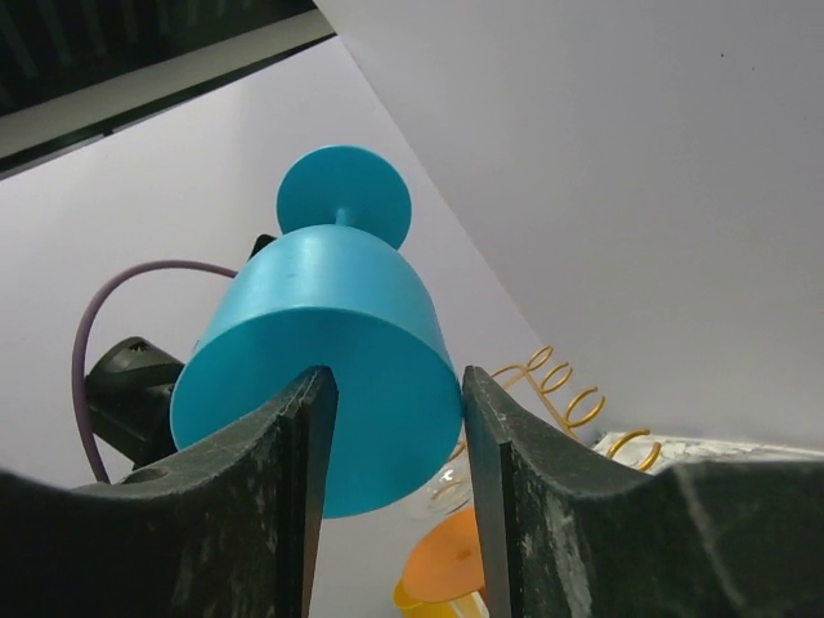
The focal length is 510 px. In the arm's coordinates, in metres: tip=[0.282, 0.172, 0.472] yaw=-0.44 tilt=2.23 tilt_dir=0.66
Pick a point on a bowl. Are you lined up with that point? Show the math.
Bowl: pixel (322, 361)
Where the gripper would land, going straight down: (396, 378)
Error right in the image: about -0.012 m
Error up in the image: about -0.014 m (measured parallel to the ground, though from here the point appears above the landing spot)
Image right, in the arm's axes = (cos(yaw), sin(yaw)) = (cos(-0.44), sin(-0.44)) = (0.905, -0.426)
Image up, in the arm's axes = (-sin(yaw), cos(yaw)) = (0.426, 0.905)
Move = error right * image right + error up * image up = -0.012 * (0.905, -0.426) + (-0.014) * (0.426, 0.905) = (-0.017, -0.008) m
Target = tip + move = (0.282, 0.172) + (-0.017, -0.008) = (0.265, 0.164) m
Length of the move = sqrt((-0.017)^2 + (-0.008)^2) = 0.019 m
Lined up (within 0.02 m)? 0.019 < 0.02, so yes
